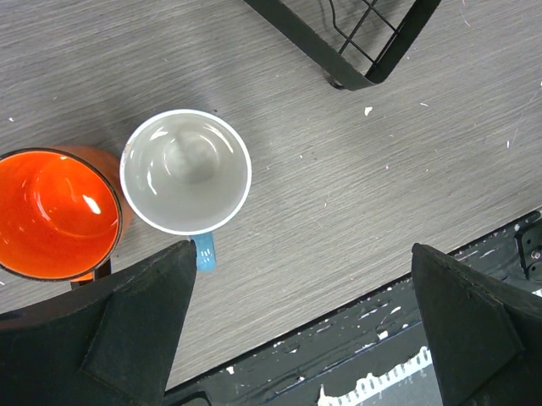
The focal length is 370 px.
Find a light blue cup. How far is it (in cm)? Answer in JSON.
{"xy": [185, 165], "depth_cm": 32.2}
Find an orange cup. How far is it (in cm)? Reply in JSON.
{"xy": [48, 217], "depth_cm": 30.3}
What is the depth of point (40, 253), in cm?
26.3
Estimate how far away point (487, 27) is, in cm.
38.9
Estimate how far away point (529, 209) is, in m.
0.458
